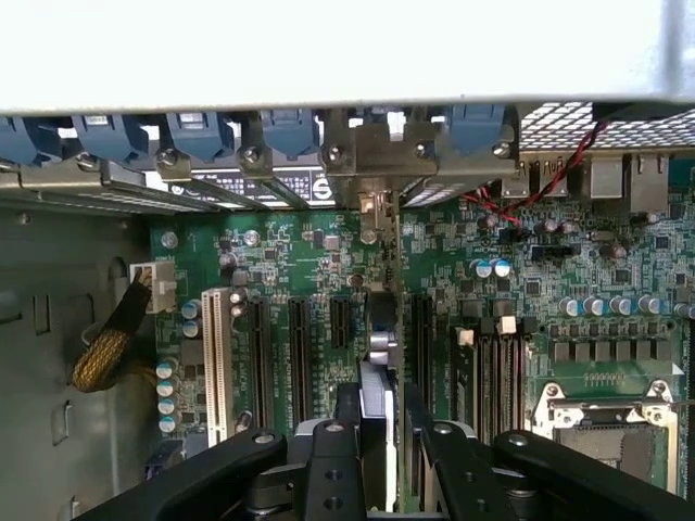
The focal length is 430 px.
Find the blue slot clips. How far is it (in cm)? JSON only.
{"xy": [288, 131], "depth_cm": 9.2}
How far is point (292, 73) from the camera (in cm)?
6.2
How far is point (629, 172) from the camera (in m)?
0.18
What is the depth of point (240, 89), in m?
0.06
